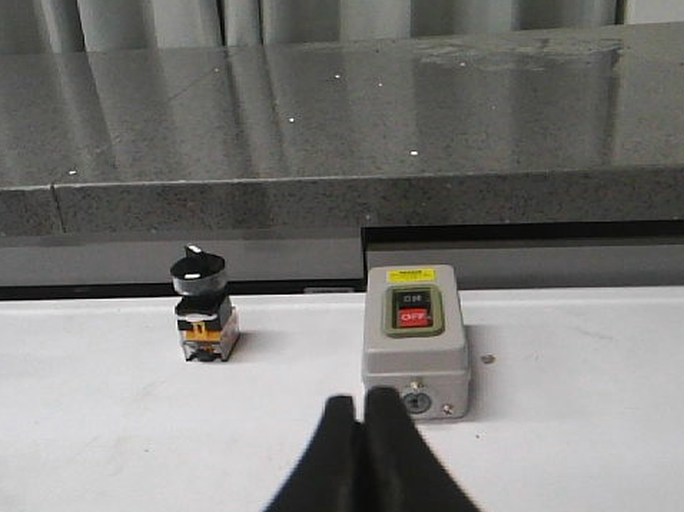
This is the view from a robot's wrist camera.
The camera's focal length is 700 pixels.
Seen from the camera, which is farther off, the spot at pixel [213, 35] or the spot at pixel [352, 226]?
The spot at pixel [213, 35], by depth.
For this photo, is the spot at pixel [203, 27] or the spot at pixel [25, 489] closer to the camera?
The spot at pixel [25, 489].
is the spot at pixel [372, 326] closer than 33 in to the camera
Yes
